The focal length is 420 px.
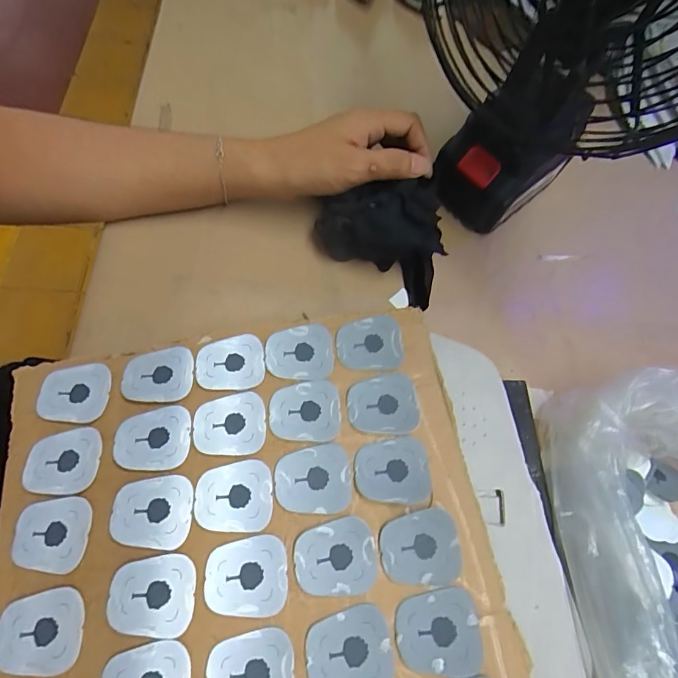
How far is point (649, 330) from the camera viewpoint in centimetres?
36.5

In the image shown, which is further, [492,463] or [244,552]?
[492,463]

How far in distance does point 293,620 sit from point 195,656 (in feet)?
0.15

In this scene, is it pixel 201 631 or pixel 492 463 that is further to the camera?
pixel 492 463

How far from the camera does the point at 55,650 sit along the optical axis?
0.19 m

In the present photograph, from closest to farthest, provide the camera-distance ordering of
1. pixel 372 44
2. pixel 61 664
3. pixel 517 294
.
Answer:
pixel 61 664, pixel 517 294, pixel 372 44

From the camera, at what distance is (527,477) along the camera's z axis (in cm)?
23.0

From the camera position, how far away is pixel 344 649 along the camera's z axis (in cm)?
19.2

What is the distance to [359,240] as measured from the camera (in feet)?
1.02

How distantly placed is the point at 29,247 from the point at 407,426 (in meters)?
1.23

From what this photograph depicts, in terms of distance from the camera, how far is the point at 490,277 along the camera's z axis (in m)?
0.36

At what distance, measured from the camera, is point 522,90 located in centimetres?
29.3

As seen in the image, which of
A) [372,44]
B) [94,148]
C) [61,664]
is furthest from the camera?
[372,44]

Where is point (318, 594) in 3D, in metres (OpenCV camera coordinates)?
(-0.010, 0.121, 0.199)

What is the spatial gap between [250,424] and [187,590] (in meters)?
0.08

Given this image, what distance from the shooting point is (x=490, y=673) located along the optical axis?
0.619 ft

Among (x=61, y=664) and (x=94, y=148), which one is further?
(x=94, y=148)

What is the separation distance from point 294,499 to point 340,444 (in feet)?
0.12

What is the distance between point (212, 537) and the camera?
0.21m

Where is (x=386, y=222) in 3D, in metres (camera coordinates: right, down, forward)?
(0.034, -0.083, 0.302)

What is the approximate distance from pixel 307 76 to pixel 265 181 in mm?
213

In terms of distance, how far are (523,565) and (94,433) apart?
234 mm

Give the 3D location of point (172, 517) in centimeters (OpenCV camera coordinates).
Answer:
(-8.3, 9.0, 21.1)
